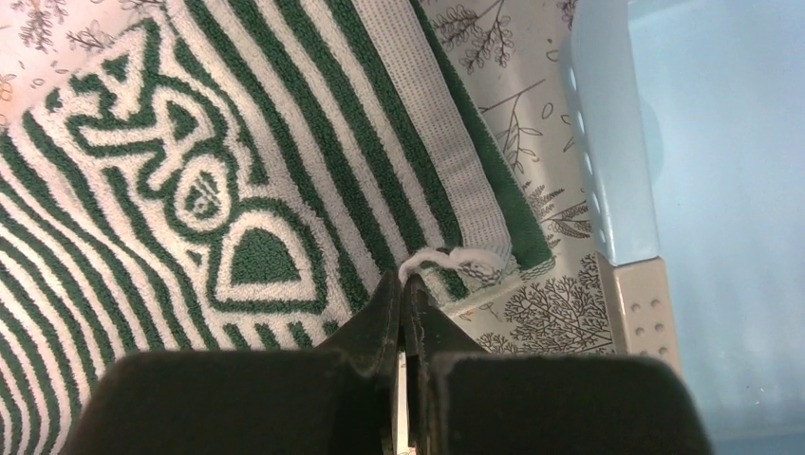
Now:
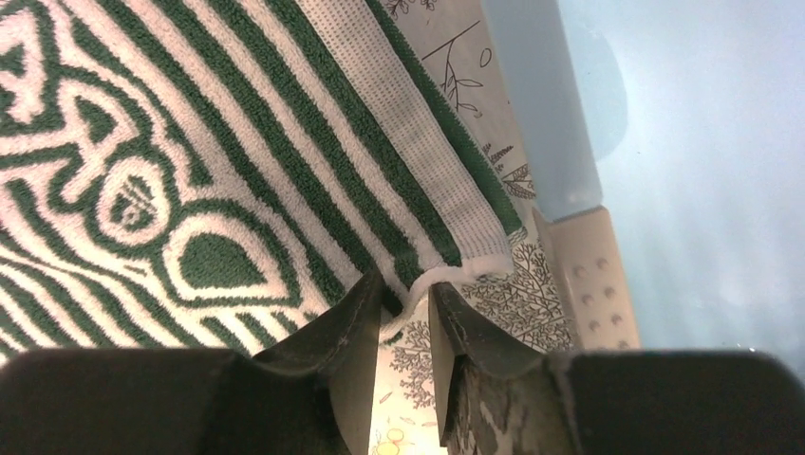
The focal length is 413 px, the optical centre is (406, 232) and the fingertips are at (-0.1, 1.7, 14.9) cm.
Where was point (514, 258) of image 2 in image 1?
[556, 287]
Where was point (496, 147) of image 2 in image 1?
[550, 189]
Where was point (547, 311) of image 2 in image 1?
[581, 340]
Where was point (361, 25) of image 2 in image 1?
[426, 71]
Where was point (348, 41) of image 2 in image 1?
[414, 83]
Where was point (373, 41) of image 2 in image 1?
[434, 85]
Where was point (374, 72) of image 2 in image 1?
[431, 111]
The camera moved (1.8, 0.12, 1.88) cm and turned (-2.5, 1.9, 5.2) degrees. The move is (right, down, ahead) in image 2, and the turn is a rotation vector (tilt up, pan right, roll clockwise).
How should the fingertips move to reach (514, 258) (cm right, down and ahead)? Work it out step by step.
Same point in image 1: (556, 287)
Lens distortion: small
Without the rotation = (556, 287) rotated by (2.5, -1.9, -5.2) degrees = (544, 255)
Parallax in x = 544 - 514 = 30 px
Pixels from centre = 544 - 406 = 138 px
Depth = (focal length · move right - pixels from centre · move ahead) / parallax = (413 · 1.8 - 138 · 1.88) / 30 = (743.4 - 259.44) / 30 = 483.96 / 30 = 16.1 cm
Right of the camera = (x - centre x) · depth / focal length = (514 - 406) · 16.1 / 413 = 4.2 cm
Down from the camera = (y - centre y) · depth / focal length = (258 - 232) · 16.1 / 413 = 1.0 cm
From the fingertips = (right, down, depth) - fingertips = (4.2, 1.0, 16.1) - (-0.1, 1.7, 14.9) = (4.3, -0.7, 1.2) cm
Would closing now pinch that exact spot? maybe
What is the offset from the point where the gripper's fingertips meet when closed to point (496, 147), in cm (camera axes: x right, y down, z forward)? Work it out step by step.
Same point in image 1: (550, 189)
Lens distortion: small
Without the rotation = (550, 189) rotated by (2.5, -1.9, -5.2) degrees = (530, 159)
Parallax in x = 530 - 496 = 34 px
Pixels from centre = 530 - 406 = 124 px
Depth = (focal length · move right - pixels from centre · move ahead) / parallax = (413 · 1.8 - 124 · 1.88) / 34 = (743.4 - 233.12) / 34 = 510.28 / 34 = 15.0 cm
Right of the camera = (x - centre x) · depth / focal length = (496 - 406) · 15.0 / 413 = 3.3 cm
Down from the camera = (y - centre y) · depth / focal length = (147 - 232) · 15.0 / 413 = -3.1 cm
From the fingertips = (right, down, depth) - fingertips = (3.3, -3.1, 15.0) - (-0.1, 1.7, 14.9) = (3.4, -4.8, 0.1) cm
Would closing now pinch that exact spot? no
